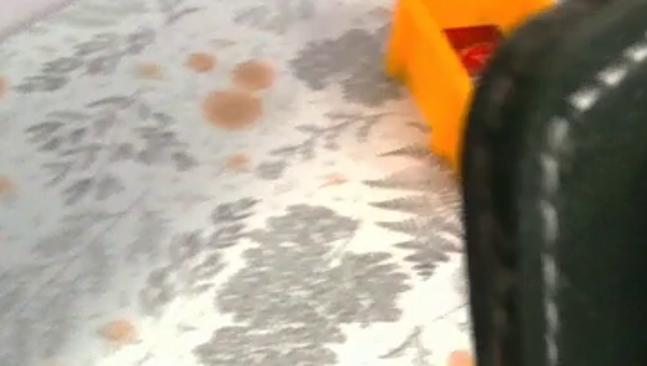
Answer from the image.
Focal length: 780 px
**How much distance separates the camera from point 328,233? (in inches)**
20.2 in

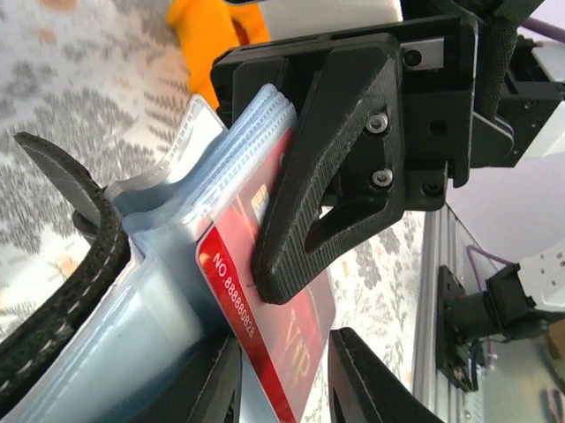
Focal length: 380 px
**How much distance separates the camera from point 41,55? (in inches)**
11.5 in

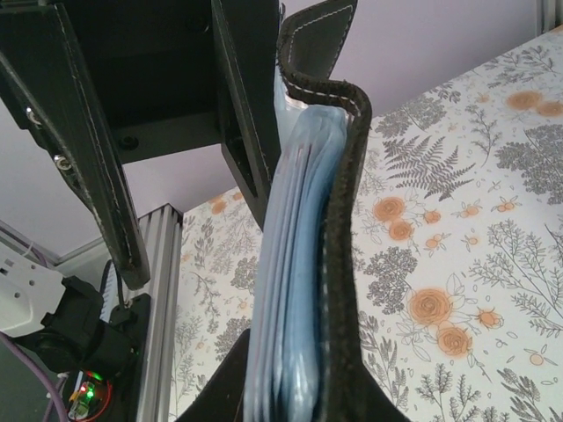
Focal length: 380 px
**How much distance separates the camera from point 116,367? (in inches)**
18.7 in

